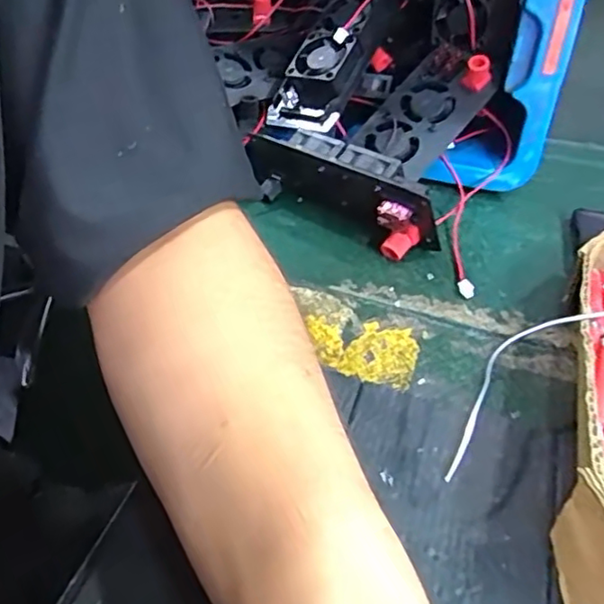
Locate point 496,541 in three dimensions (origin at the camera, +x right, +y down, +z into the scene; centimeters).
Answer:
(6.8, 8.4, 24.8)

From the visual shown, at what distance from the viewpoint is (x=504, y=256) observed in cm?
41.5

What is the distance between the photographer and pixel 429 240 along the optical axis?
39.4 cm

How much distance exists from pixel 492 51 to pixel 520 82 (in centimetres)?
4.7

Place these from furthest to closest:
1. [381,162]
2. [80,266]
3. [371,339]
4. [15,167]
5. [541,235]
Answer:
[541,235]
[381,162]
[371,339]
[80,266]
[15,167]

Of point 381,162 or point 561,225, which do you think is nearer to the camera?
point 381,162

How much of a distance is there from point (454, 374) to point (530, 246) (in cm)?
14.7

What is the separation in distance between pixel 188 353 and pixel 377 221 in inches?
8.16

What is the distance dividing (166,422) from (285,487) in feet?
0.195

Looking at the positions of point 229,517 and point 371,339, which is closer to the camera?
point 229,517

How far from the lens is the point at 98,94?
0.228 meters

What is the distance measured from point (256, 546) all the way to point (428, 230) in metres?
0.258

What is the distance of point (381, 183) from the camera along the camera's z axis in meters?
0.377

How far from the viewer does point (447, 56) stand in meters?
0.464

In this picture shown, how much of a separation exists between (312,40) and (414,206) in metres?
0.168

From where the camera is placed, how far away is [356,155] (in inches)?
15.71

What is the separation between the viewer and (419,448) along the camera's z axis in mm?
279

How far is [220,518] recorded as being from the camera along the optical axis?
185 millimetres

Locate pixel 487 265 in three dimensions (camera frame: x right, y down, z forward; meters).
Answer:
(0.111, -0.024, 0.406)

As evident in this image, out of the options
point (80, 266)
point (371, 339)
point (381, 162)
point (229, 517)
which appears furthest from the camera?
point (381, 162)

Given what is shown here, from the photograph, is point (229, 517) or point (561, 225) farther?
point (561, 225)

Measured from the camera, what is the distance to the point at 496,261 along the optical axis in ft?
1.348

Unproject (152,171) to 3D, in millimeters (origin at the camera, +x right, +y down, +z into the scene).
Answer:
(-62, -55, 252)
